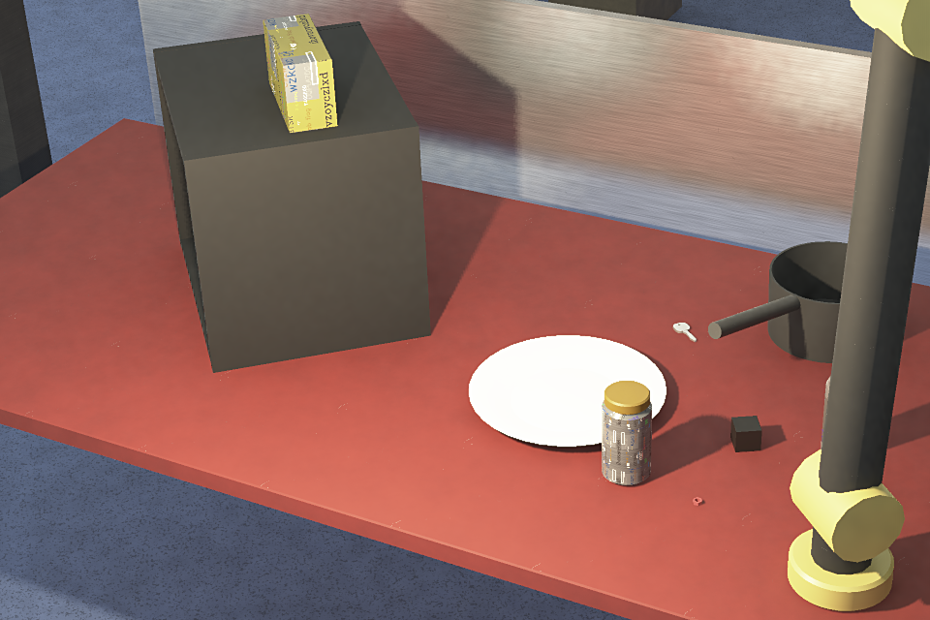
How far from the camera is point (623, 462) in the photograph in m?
2.116

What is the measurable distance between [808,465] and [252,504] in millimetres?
1451

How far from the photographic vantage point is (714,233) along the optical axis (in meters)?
2.765

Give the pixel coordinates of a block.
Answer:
(746, 434)

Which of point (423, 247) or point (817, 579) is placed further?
point (423, 247)

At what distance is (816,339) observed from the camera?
2341mm

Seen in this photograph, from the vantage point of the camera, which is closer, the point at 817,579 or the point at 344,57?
the point at 817,579

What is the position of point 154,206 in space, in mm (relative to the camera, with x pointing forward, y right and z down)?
(2820, -502, -167)

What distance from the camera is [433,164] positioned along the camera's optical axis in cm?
296.3

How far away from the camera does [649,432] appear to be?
211.1 cm

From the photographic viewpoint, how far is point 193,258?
264.1cm

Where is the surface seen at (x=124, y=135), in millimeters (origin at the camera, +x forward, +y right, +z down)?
(3055, -596, -306)

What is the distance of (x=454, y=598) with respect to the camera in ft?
9.545

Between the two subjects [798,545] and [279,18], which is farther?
[279,18]

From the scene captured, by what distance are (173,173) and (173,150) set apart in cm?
3.9

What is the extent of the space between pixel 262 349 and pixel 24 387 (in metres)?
0.327

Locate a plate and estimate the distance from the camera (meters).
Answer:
(557, 387), 2.323 meters

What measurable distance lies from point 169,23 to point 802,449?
4.838 feet

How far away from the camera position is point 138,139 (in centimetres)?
304.0
